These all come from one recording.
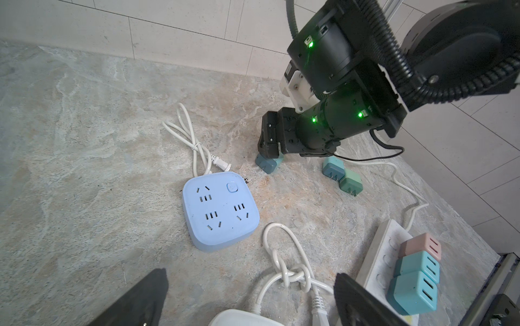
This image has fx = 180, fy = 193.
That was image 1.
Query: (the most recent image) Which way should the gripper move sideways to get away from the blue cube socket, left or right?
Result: left
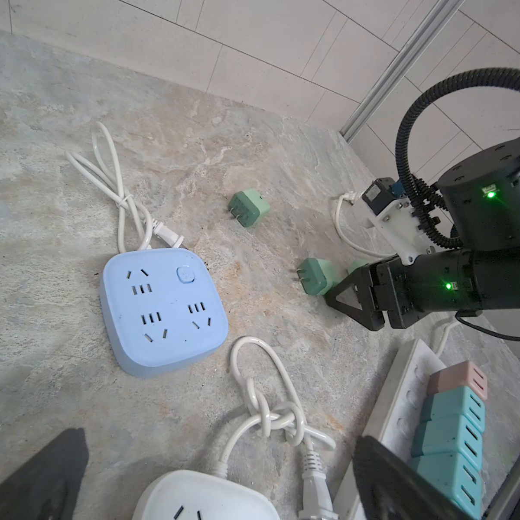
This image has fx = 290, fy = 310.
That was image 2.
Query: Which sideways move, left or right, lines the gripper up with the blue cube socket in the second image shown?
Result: right
